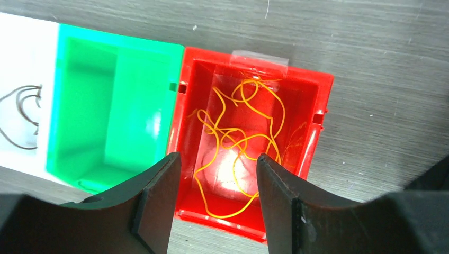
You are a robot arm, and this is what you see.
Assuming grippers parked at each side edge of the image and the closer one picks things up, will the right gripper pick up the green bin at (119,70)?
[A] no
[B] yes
A
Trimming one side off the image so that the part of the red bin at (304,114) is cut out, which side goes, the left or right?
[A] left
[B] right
B
